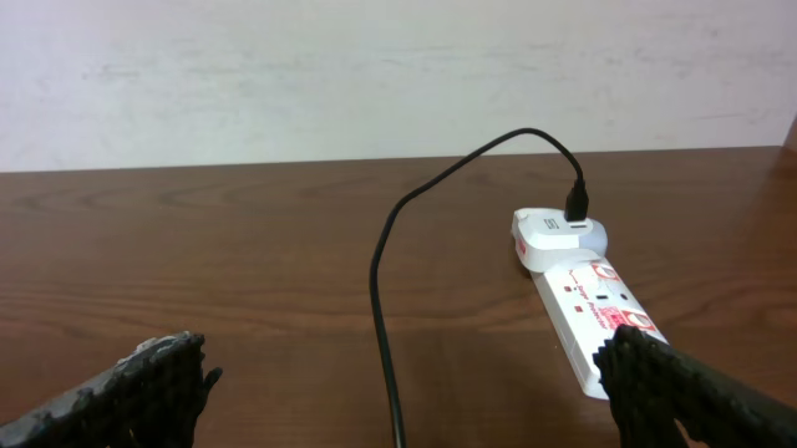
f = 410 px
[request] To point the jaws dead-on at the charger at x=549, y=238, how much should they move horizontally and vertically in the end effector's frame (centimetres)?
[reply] right by 12.5 cm, then down by 7.7 cm
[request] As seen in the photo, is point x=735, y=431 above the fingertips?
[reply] no
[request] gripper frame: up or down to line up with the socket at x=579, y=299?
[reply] down
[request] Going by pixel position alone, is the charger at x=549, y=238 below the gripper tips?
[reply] no
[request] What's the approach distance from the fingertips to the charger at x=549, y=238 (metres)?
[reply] 0.222 m
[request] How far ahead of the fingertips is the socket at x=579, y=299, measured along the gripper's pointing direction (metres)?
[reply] 0.180 m
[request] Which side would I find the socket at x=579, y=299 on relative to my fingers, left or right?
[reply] right
